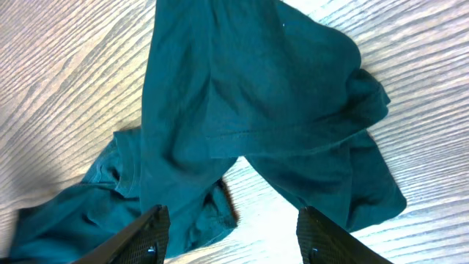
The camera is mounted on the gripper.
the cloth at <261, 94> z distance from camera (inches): 8.5
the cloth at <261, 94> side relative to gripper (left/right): right
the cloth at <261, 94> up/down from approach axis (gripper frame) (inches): 0.4 up
